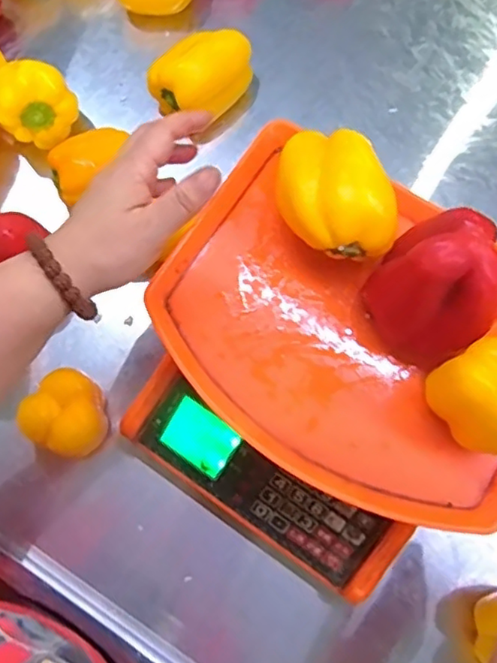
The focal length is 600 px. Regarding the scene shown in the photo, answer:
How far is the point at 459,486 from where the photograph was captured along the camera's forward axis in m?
0.43

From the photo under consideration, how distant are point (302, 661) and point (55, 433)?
0.40 m

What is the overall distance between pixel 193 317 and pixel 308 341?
8.7cm

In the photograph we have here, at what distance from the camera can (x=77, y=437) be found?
0.49m

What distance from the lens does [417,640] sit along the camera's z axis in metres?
0.66

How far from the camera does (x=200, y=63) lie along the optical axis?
551 millimetres

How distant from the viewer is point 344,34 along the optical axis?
64.5 centimetres

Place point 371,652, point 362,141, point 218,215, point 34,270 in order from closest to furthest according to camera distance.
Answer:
1. point 34,270
2. point 362,141
3. point 218,215
4. point 371,652

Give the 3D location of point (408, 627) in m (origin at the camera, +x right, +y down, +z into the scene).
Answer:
(0.164, 0.307, 0.664)

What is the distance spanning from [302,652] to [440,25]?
0.70 meters

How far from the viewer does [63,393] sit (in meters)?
0.47

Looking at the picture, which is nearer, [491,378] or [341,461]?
[491,378]

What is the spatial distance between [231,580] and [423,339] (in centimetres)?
41.9

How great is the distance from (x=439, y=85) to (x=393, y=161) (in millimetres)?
105

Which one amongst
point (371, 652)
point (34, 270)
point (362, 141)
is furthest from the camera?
point (371, 652)

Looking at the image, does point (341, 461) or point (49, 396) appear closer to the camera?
point (341, 461)

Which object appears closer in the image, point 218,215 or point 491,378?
point 491,378

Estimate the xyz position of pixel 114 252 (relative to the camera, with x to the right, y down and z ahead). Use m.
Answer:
(-0.079, -0.047, 0.346)

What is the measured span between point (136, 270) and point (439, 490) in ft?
0.83

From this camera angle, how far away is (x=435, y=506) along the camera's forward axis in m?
0.42

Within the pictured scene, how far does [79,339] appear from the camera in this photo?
557 millimetres

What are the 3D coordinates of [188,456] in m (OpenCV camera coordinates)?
(-0.050, 0.101, 0.495)

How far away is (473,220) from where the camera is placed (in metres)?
0.37
